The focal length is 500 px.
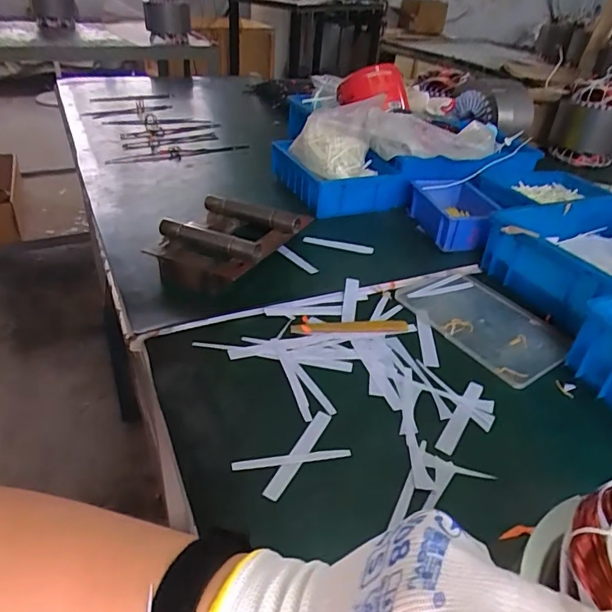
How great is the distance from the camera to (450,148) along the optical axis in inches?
30.63

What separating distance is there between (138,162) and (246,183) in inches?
8.50

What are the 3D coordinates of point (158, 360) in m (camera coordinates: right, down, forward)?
(-0.149, 0.055, 0.507)

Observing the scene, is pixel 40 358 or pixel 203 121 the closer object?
pixel 203 121

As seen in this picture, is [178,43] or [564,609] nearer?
[564,609]

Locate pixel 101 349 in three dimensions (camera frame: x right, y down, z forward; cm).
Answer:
(-64.8, 13.6, 158.4)

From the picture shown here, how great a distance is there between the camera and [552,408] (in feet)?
1.592

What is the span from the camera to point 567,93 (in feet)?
3.820

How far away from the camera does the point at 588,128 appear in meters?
1.116

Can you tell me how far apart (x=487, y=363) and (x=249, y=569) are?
0.386 m

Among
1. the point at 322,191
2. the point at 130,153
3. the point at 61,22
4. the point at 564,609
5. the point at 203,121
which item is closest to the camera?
the point at 564,609

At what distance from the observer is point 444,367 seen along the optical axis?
52.1 cm

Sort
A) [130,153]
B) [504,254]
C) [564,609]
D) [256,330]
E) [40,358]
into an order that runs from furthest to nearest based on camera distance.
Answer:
[40,358] → [130,153] → [504,254] → [256,330] → [564,609]

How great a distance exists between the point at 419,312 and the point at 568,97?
88.1 cm

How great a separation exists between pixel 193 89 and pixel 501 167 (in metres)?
0.932

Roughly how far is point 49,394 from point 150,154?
95.8cm

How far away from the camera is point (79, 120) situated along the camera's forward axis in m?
1.153

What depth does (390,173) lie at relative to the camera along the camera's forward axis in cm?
81.4

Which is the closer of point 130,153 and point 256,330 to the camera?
point 256,330

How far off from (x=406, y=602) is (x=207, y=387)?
0.352 m

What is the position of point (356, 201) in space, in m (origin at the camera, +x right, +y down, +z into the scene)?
(0.079, -0.164, 0.784)

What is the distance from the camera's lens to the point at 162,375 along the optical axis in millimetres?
484

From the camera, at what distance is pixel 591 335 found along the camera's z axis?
19.52 inches
